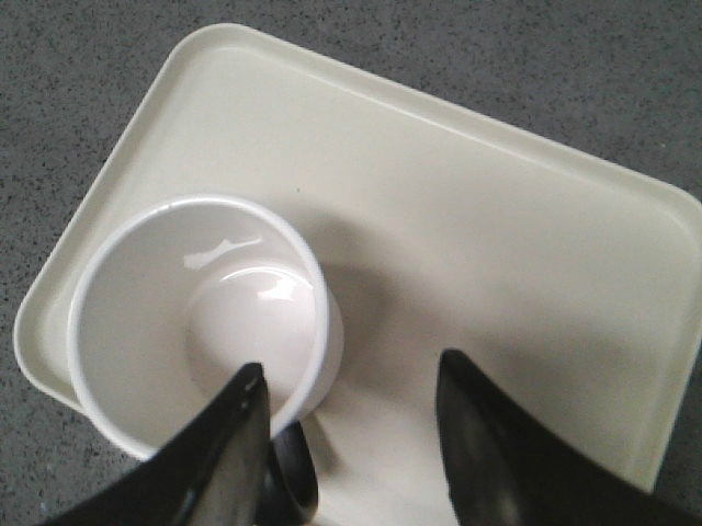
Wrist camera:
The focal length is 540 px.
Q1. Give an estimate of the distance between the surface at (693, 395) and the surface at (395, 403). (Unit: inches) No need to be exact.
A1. Somewhere around 5in.

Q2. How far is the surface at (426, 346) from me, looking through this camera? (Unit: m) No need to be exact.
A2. Somewhere near 0.26m.

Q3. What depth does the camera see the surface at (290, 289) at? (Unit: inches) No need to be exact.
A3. About 11in from the camera.

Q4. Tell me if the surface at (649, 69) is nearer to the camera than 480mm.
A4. yes

